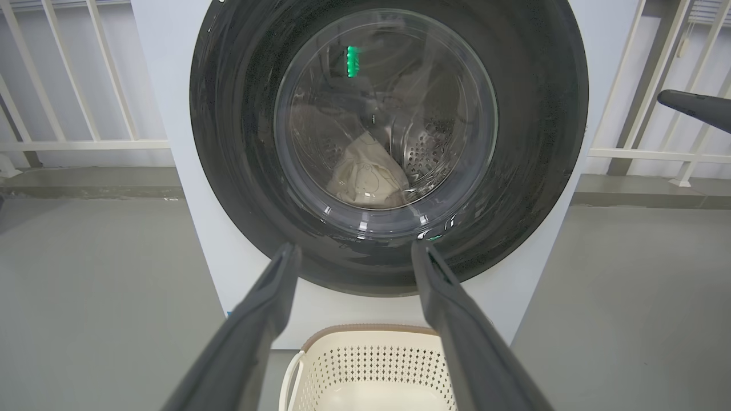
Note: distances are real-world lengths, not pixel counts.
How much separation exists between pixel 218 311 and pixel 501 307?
2.015 ft

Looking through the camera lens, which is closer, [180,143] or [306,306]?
[180,143]

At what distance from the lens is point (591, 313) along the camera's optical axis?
666 millimetres

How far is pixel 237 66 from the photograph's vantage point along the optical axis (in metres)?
0.297

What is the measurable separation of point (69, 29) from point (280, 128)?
1253 millimetres

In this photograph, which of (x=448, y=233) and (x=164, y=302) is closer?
(x=448, y=233)

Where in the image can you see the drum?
(425,150)

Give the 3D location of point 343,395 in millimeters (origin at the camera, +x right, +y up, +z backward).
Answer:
(-38, -351, -492)

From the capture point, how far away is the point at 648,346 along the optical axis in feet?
1.893

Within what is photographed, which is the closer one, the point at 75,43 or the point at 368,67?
the point at 368,67

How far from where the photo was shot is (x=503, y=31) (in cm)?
27.6

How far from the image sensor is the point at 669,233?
102.3cm

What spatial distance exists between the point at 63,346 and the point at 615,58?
1095mm

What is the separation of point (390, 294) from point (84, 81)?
143.1cm

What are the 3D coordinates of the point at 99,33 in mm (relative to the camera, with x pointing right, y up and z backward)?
(-948, 600, -922)

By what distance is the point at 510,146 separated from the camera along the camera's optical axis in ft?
1.100

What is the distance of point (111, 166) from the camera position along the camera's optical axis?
1.226 meters

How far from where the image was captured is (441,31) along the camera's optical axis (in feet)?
0.989
